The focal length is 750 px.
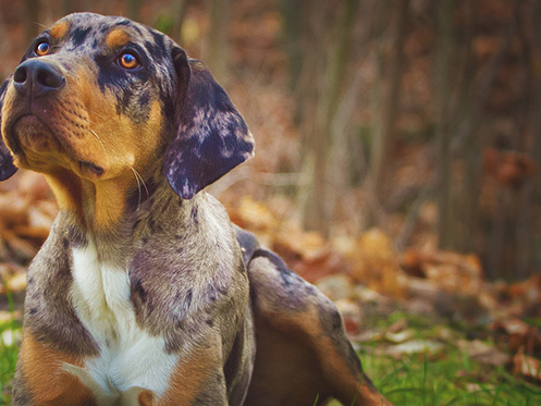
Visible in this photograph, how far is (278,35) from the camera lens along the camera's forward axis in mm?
15377

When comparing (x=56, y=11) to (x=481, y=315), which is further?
(x=56, y=11)

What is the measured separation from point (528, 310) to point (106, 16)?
170 inches

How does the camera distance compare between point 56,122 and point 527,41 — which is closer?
point 56,122

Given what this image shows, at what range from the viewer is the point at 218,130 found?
7.50 ft

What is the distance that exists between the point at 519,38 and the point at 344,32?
65.4 inches

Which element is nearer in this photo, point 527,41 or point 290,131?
point 527,41

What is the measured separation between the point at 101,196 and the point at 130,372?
1.78 ft

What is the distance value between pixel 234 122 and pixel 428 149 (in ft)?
36.6

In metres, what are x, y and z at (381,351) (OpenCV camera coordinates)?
(0.60, 0.81, 4.16)

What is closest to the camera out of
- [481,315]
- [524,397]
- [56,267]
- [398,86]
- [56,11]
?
[56,267]

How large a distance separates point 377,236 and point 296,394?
136 inches

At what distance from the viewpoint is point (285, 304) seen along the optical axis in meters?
2.68

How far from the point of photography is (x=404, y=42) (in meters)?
7.06

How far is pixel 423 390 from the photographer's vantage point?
10.2ft

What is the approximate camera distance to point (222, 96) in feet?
7.78

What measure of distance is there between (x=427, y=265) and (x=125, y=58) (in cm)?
486

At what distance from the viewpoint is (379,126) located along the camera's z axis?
24.2 feet

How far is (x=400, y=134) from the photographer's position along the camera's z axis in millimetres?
14089

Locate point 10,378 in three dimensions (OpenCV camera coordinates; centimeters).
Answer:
(-106, 72, 298)

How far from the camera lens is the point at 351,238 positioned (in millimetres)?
7272

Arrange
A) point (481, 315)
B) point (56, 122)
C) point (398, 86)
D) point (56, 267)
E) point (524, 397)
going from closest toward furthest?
point (56, 122), point (56, 267), point (524, 397), point (481, 315), point (398, 86)

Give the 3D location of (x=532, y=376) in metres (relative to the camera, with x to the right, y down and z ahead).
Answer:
(1.20, 0.80, 3.54)
